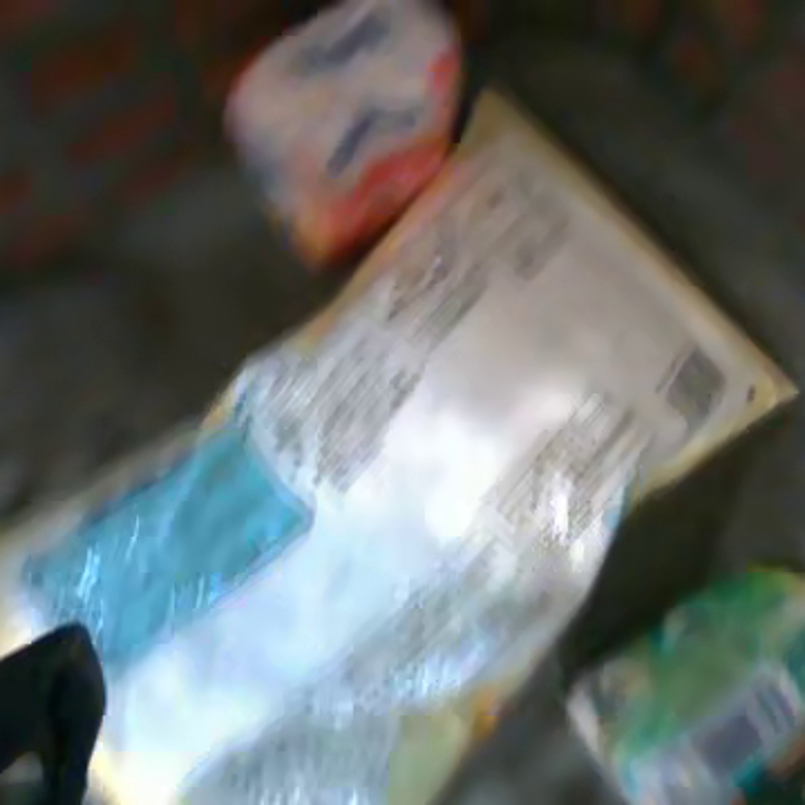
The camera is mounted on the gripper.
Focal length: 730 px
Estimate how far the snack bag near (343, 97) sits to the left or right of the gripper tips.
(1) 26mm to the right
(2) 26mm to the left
(2)

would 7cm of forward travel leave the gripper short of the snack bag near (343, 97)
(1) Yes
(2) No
(1)

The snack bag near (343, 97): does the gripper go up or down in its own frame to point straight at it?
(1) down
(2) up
(2)

